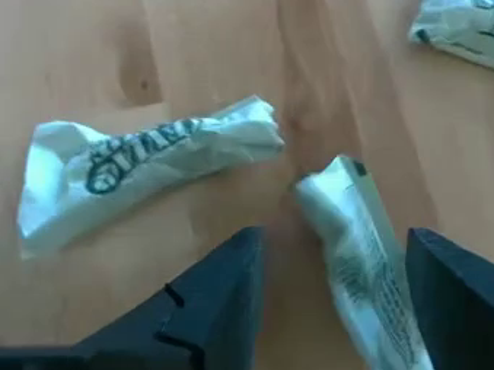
Which way should a wrist camera swing, left or right, to re-center its view from the green-and-white wrapper at (335, 194) to the flatter printed wrapper at (95, 172)?
left
In the camera image, which way should you not move to go from the flatter printed wrapper at (95, 172) toward the green-and-white wrapper at (335, 194), left or right?
left
